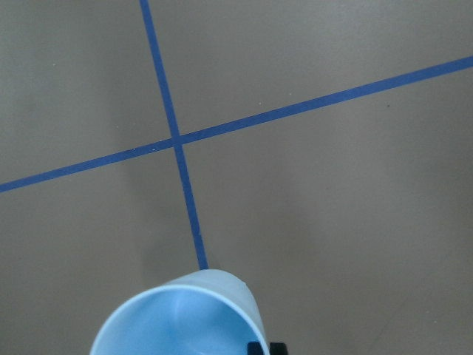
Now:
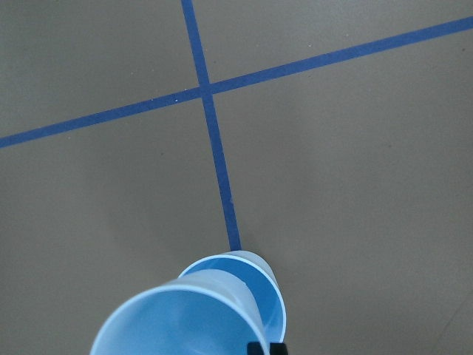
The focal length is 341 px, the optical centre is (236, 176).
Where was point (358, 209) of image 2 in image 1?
[301, 240]
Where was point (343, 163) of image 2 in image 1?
[288, 202]
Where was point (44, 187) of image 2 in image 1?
[53, 221]
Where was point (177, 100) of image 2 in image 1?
[154, 150]
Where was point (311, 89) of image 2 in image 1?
[261, 139]
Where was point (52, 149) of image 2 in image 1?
[57, 190]
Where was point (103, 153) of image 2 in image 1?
[97, 193]
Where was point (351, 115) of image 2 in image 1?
[294, 161]
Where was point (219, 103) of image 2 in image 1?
[187, 151]
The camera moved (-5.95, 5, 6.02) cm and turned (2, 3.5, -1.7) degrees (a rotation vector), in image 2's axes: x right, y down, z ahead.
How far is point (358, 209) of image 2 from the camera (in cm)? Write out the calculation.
Same point in image 1: (301, 240)
Lens distortion: small
Without the rotation = (301, 240) rotated by (-2, -3.5, 1.7) degrees = (278, 253)
Shift in x = 278 - 358 = -80 px
Pixels from centre = 278 - 236 = 42 px
Depth = (focal length × move right - pixels from centre × move ahead) / shift = (341 × (-5.95) - 42 × 6.02) / (-80) = (-2028.95 - 252.84) / (-80) = -2281.79 / (-80) = 28.5 cm
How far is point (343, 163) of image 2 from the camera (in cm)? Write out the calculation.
Same point in image 1: (288, 202)
Lens distortion: small
Without the rotation = (288, 202) rotated by (-2, -3.5, 1.7) degrees = (266, 215)
Shift in x = 266 - 343 = -77 px
Pixels from centre = 266 - 236 = 30 px
Depth = (focal length × move right - pixels from centre × move ahead) / shift = (341 × (-5.95) - 30 × 6.02) / (-77) = (-2028.95 - 180.6) / (-77) = -2209.55 / (-77) = 28.7 cm
